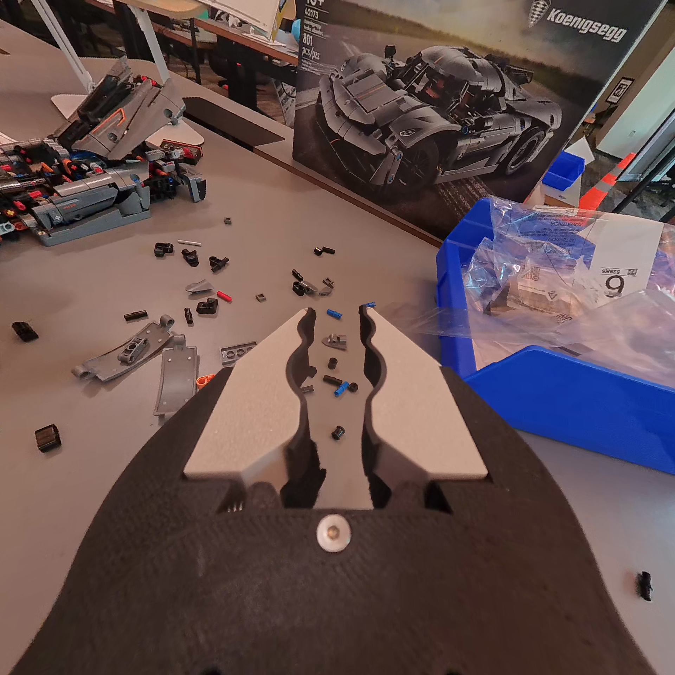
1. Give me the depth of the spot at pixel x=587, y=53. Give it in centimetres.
26.2 centimetres
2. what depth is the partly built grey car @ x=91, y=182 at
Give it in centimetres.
27.4 centimetres
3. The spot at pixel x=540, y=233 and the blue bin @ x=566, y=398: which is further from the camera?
the spot at pixel x=540, y=233
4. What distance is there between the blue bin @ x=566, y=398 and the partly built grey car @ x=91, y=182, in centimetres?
44.2 centimetres
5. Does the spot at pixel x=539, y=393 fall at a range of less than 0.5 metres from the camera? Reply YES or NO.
YES
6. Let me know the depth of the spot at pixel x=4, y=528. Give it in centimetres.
14.5 centimetres
